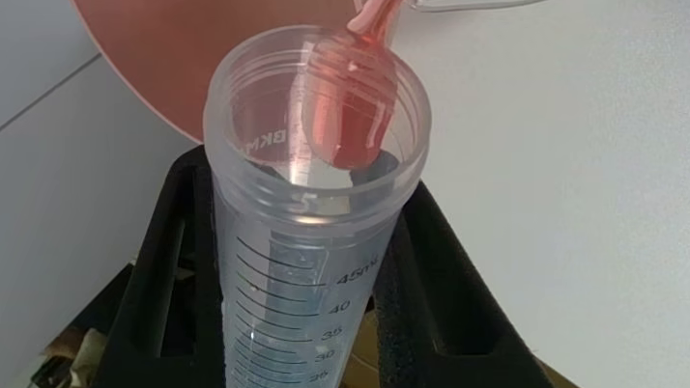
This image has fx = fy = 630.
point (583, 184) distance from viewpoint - 29.1 cm.
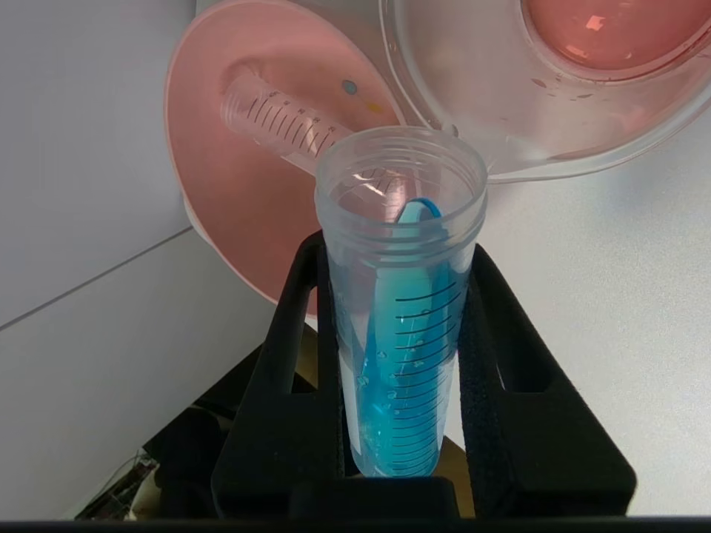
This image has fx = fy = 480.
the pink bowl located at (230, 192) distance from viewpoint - 27.7 cm.
